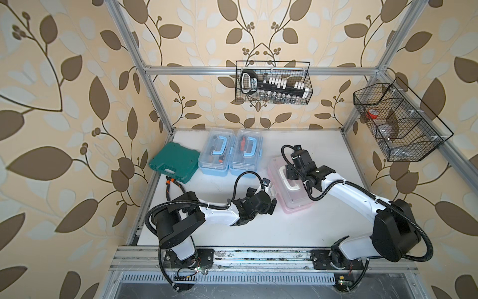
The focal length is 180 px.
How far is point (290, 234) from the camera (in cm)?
82.2
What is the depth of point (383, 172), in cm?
92.7
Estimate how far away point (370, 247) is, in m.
0.512
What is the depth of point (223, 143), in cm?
99.5
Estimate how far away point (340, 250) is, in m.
0.642
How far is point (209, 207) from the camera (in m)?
0.505
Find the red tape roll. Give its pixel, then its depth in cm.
(373, 116), 82.8 cm
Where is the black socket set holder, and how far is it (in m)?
(250, 83), 0.871 m
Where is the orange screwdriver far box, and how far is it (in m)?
(242, 143), 1.050 m
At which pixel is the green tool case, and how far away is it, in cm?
(182, 161), 100.3 cm
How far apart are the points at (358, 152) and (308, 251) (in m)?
0.714
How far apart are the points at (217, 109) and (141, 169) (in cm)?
54.3
